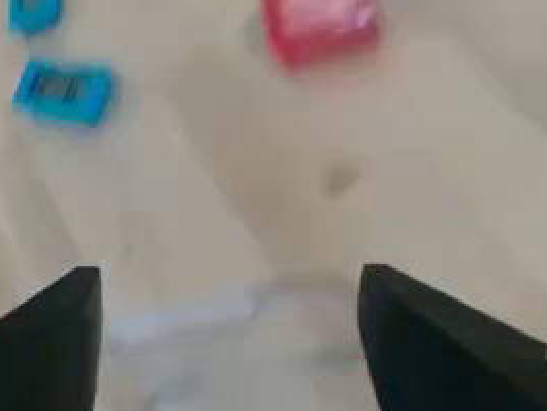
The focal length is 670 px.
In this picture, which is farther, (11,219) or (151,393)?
(11,219)

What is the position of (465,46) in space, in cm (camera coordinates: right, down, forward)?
(9.5, -8.1, 35.3)

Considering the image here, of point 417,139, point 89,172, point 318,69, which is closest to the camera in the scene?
point 417,139

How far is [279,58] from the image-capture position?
0.364m

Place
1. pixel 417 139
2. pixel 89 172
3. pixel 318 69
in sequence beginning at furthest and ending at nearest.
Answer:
pixel 89 172
pixel 318 69
pixel 417 139

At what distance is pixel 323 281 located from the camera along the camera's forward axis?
34.2 centimetres

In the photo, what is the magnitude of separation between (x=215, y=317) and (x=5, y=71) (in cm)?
24.5

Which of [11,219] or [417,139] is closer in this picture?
[417,139]

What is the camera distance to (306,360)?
13.15 inches

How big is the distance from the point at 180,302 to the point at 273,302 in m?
0.052

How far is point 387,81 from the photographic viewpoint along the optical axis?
361mm

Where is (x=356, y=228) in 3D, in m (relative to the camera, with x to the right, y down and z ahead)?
(0.039, 0.011, 0.344)

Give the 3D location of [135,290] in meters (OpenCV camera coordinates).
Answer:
(-0.079, 0.048, 0.373)

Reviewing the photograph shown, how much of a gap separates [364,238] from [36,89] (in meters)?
0.233

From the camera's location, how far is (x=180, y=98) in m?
0.400

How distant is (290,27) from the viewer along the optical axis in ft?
1.168

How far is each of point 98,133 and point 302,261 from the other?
159 mm

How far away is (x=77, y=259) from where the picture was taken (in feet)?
1.283

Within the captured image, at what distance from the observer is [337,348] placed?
0.330m

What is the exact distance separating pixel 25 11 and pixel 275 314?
27.7 cm

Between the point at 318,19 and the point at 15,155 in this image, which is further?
the point at 15,155

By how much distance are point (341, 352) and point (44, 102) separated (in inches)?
9.51

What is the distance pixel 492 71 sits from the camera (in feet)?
1.132
